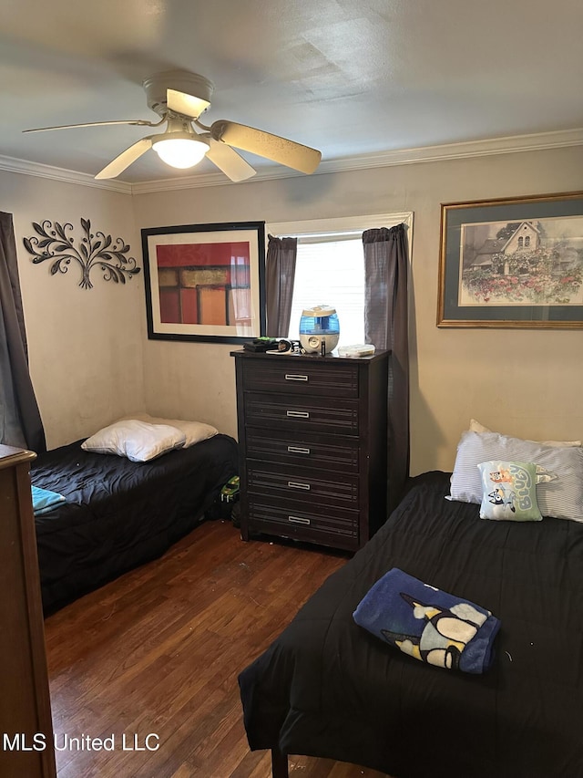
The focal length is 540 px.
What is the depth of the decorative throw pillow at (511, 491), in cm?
260.5
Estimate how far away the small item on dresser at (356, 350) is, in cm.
309.0
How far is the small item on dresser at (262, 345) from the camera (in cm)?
327.9
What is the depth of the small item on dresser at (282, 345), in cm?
329.1
